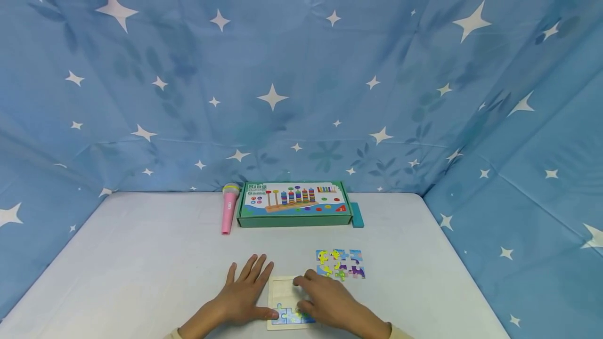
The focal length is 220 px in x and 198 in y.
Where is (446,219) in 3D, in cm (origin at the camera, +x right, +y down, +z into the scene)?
(42.6, 16.0, 63.3)

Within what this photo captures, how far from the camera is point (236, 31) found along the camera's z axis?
1.243 feet

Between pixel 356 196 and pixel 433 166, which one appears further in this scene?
pixel 356 196

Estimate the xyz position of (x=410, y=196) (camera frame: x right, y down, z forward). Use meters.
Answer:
(0.373, 0.101, 0.734)

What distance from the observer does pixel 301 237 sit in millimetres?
609

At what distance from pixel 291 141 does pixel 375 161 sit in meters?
0.260

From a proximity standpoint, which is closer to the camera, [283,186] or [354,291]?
[354,291]

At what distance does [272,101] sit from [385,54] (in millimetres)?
241

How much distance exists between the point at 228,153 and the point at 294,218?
0.264m

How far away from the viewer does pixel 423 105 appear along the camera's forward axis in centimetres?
50.6

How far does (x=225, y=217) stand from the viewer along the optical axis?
24.25 inches

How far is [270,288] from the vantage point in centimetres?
50.0

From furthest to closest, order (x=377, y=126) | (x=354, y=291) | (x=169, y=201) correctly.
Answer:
1. (x=169, y=201)
2. (x=377, y=126)
3. (x=354, y=291)

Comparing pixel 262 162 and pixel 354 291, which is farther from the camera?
pixel 262 162

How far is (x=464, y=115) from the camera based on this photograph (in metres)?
0.514

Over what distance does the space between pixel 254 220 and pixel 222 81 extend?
0.380m

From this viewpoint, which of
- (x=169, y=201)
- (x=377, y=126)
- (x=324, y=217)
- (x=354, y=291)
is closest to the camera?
(x=354, y=291)

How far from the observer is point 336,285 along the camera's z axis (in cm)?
41.5

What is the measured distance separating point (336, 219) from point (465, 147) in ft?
1.386

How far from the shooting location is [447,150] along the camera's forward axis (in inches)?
23.60

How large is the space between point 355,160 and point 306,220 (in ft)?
0.787

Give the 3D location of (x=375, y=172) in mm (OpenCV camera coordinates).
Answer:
(240, 10, 684)

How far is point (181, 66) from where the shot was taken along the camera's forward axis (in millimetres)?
428
